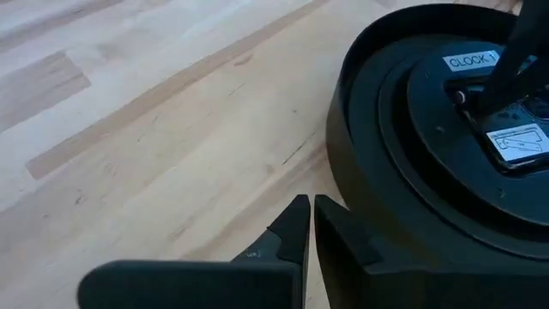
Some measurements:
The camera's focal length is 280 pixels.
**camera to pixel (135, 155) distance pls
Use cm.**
~17.0cm.

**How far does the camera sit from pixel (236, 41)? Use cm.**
~22.4cm.

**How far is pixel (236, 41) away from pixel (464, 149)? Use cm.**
~17.8cm.

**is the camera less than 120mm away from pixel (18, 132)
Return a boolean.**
False

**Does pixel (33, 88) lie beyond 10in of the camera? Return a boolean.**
False

